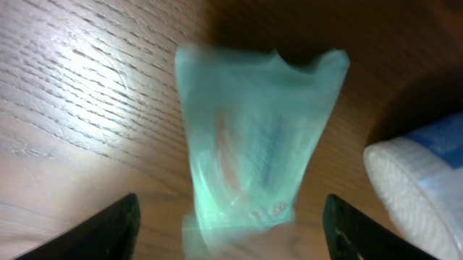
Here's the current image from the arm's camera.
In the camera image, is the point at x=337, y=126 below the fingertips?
No

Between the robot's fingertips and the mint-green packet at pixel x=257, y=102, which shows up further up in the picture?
The mint-green packet at pixel x=257, y=102

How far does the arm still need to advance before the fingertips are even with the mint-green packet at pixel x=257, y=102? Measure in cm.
5.4 centimetres

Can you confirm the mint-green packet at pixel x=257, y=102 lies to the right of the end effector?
Yes

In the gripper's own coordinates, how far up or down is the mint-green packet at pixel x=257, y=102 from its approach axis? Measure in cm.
3.0 centimetres up

